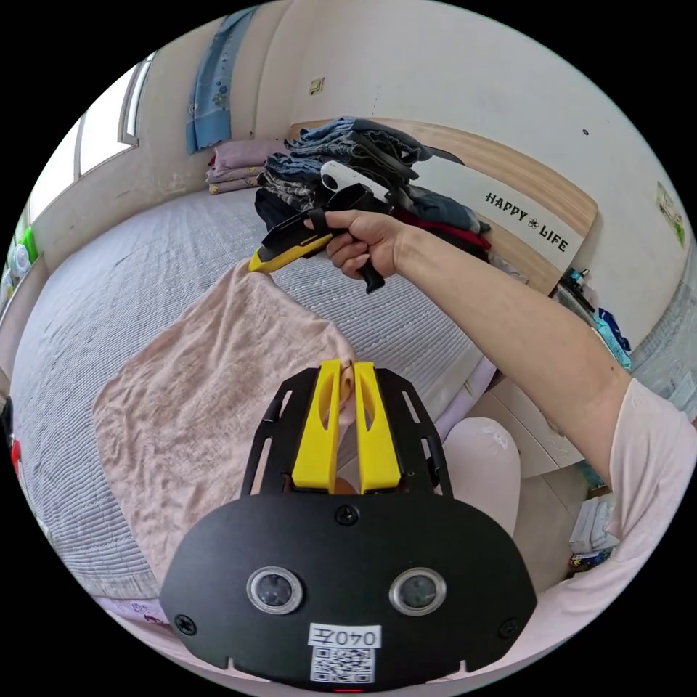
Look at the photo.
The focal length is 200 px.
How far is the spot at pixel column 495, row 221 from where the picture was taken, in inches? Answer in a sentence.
I'd estimate 28 inches.
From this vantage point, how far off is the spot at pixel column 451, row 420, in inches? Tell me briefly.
Approximately 14 inches.
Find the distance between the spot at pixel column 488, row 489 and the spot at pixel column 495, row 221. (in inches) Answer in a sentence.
It's about 42 inches.
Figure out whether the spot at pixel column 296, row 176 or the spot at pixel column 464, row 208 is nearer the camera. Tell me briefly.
Closer: the spot at pixel column 296, row 176
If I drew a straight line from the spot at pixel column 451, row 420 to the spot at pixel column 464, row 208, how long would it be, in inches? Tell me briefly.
Roughly 29 inches in a straight line.
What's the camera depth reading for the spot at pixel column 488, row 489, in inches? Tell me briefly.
Around 9 inches.
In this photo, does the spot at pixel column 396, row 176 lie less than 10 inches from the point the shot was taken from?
No
